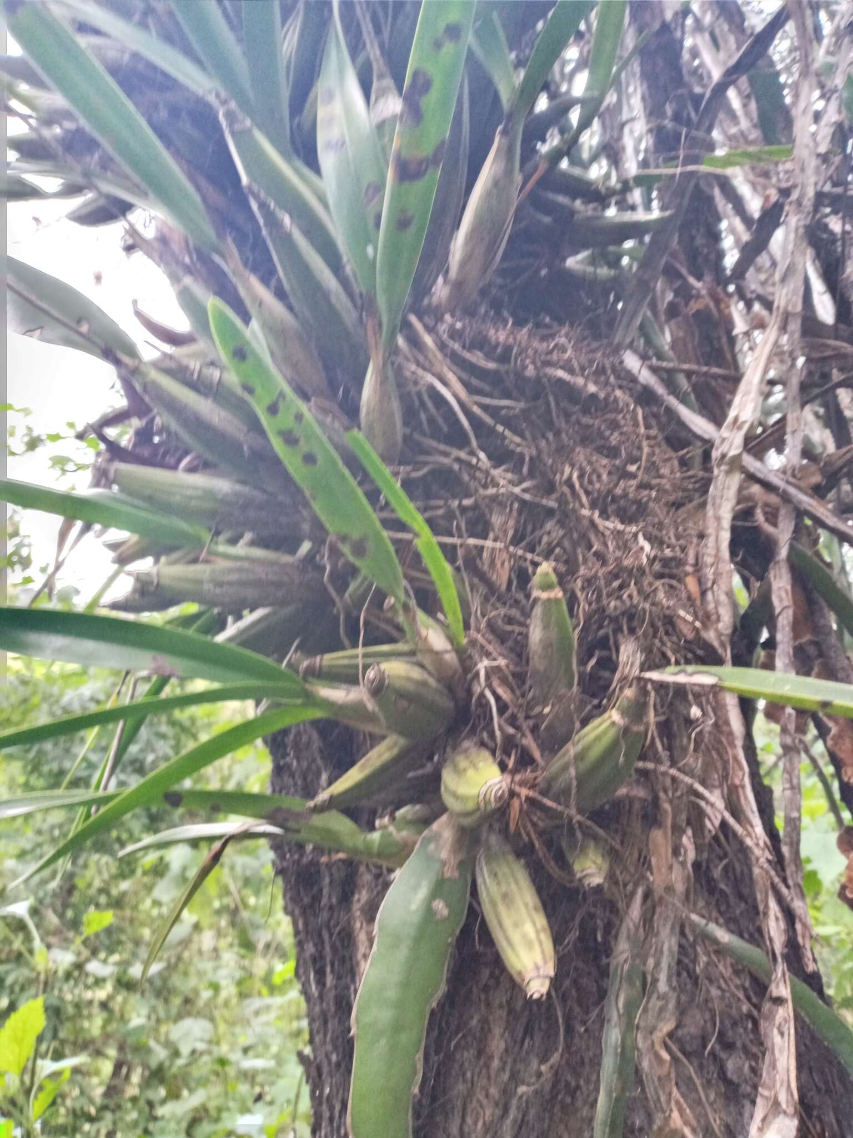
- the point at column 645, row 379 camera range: 68.5 centimeters
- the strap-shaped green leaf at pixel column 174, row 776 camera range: 48.5 centimeters
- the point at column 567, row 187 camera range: 70.3 centimeters
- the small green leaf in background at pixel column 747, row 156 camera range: 69.6 centimeters
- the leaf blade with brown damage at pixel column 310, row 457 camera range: 46.6 centimeters
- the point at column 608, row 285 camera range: 75.0 centimeters
